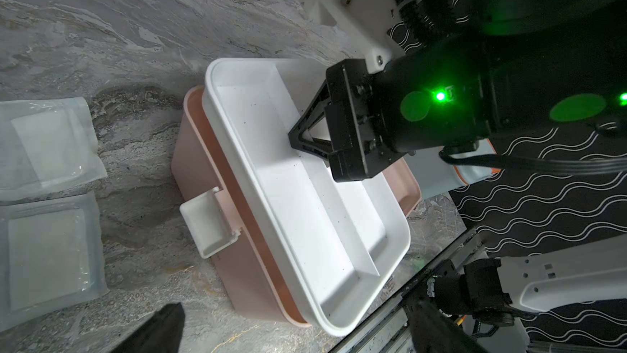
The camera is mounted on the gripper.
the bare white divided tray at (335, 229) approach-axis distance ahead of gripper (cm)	12.8
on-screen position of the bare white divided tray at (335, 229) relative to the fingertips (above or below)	above
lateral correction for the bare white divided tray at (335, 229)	right
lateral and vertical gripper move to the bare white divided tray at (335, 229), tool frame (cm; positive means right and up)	3.4, -5.5
